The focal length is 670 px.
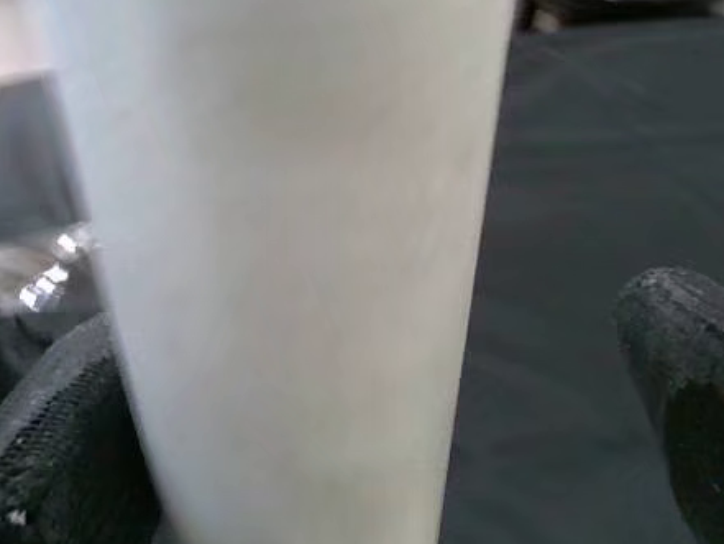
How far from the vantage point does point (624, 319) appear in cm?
9.6

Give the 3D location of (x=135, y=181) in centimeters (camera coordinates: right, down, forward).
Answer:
(-1.8, -0.7, 5.2)

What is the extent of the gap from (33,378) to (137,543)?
0.02 m

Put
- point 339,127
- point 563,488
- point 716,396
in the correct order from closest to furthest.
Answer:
point 339,127 < point 716,396 < point 563,488

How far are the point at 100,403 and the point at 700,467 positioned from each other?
6.6cm

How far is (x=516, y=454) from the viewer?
0.20 metres

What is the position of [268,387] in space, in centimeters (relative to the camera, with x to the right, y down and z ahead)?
(-0.8, 1.0, 5.8)

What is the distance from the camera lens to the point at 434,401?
69 millimetres

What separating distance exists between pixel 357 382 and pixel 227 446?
0.01m

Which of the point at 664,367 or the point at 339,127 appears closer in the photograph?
the point at 339,127

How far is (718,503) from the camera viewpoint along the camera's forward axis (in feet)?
0.24

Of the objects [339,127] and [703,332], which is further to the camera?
[703,332]

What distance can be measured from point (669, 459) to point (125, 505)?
64mm

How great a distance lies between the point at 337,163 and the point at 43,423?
40 millimetres

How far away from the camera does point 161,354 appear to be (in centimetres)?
6.0

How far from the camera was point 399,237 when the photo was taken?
2.17 inches

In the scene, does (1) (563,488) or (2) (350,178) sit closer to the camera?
(2) (350,178)

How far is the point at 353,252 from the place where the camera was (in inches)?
2.13

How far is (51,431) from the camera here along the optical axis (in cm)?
6.5

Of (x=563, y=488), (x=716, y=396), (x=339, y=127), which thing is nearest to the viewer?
(x=339, y=127)

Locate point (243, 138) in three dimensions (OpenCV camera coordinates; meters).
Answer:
(-0.009, -0.010, 0.048)

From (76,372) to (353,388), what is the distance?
0.102 ft

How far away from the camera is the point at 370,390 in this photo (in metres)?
0.06
